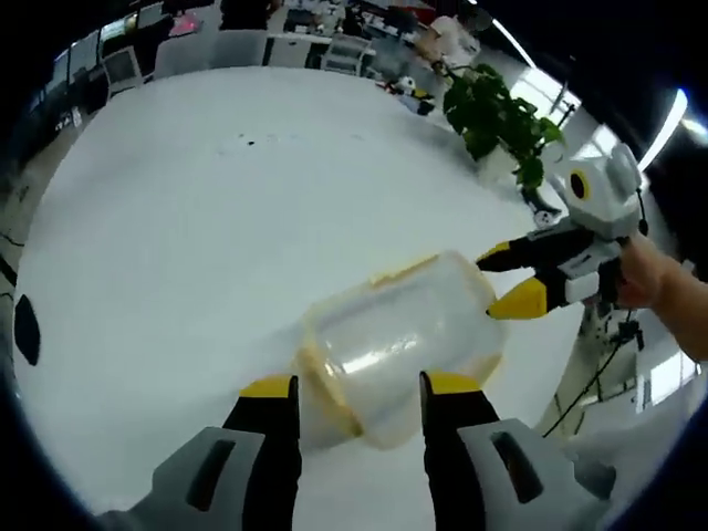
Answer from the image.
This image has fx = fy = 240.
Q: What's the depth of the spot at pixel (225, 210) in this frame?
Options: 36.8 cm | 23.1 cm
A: 23.1 cm
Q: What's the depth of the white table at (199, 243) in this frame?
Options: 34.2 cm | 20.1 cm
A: 20.1 cm
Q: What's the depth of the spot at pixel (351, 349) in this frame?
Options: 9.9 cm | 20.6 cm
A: 20.6 cm
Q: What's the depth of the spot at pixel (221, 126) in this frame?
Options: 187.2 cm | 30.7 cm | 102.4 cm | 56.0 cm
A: 30.7 cm
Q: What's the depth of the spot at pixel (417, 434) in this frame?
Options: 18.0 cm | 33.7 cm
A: 18.0 cm
